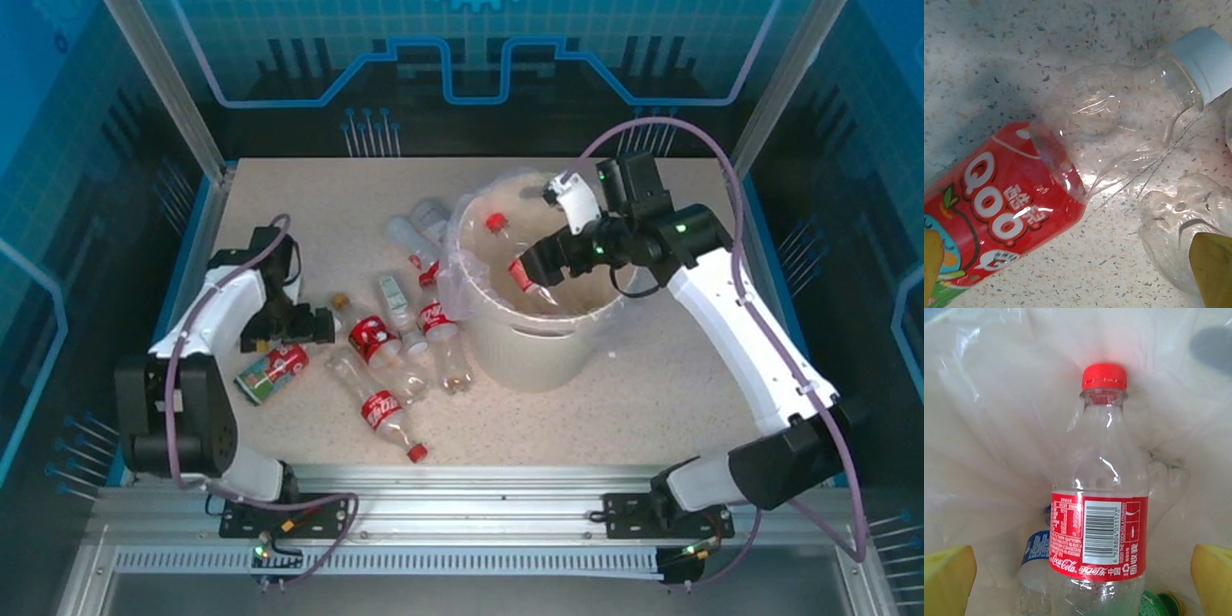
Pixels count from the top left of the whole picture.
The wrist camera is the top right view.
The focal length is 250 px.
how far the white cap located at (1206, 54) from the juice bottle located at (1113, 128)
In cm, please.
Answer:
About 6.5 centimeters, straight-line.
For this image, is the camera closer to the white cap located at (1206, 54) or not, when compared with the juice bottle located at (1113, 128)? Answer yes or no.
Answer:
Yes.
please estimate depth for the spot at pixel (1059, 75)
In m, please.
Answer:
0.139 meters.
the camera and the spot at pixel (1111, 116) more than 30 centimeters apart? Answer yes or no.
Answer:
No.
